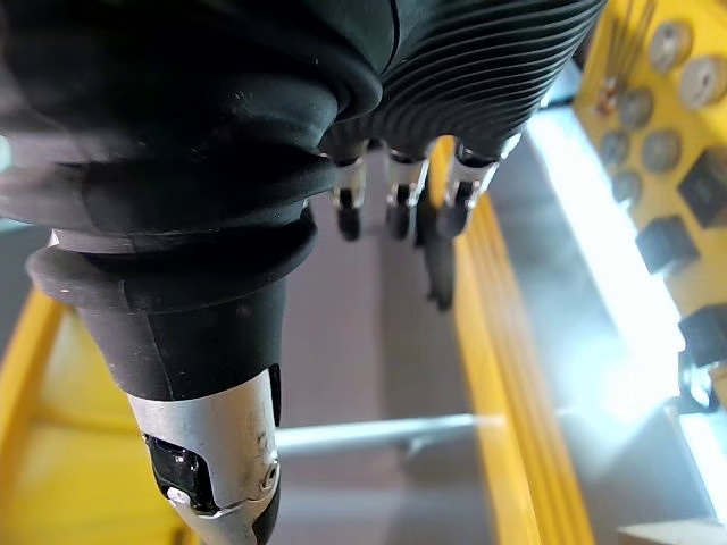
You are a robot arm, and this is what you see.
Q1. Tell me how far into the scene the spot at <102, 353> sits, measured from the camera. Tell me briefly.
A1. Roughly 0.070 m from the viewpoint.

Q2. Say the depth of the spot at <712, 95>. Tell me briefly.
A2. Close to 0.543 m.

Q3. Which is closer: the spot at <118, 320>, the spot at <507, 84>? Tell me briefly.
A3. The spot at <118, 320> is closest.

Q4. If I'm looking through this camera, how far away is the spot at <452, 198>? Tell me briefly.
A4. The spot at <452, 198> sits about 0.180 m away.

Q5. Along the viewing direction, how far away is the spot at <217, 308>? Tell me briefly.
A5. The spot at <217, 308> sits about 0.067 m away.

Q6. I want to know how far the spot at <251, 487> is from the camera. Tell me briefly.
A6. Maybe 0.092 m.

